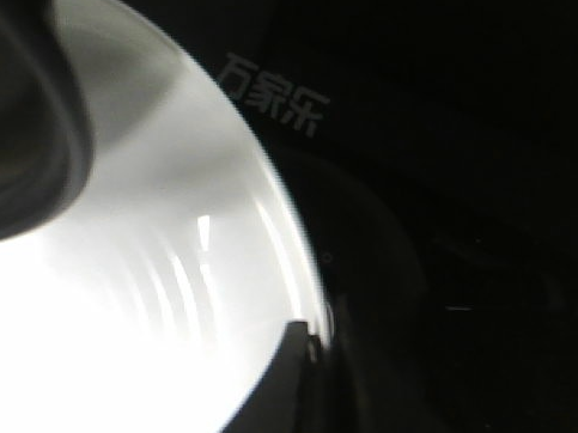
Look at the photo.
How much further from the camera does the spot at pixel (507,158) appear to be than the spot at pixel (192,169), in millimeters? 41 millimetres
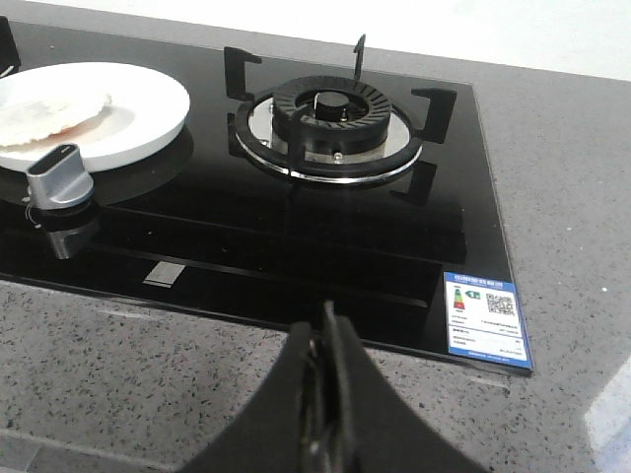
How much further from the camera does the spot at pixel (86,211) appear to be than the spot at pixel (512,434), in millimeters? 97 millimetres
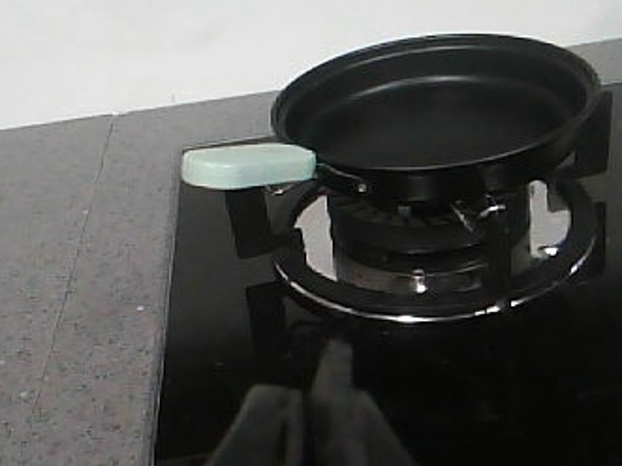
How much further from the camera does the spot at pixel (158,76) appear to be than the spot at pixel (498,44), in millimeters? 224 millimetres
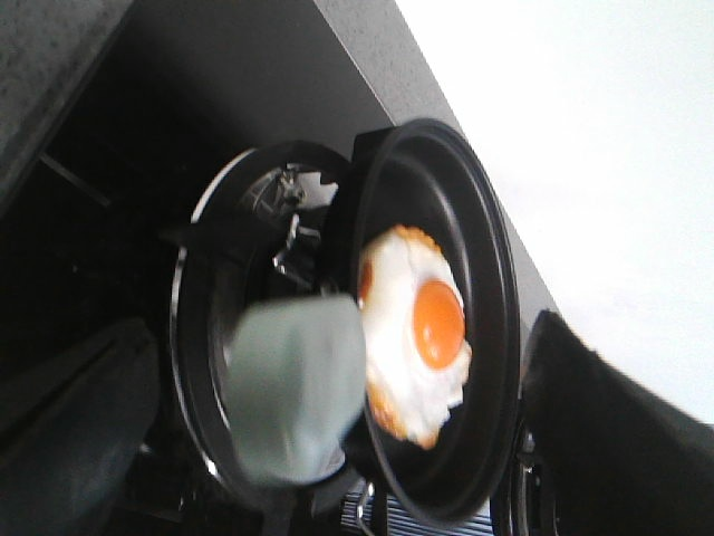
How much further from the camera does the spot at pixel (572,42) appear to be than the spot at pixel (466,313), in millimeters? 114 millimetres
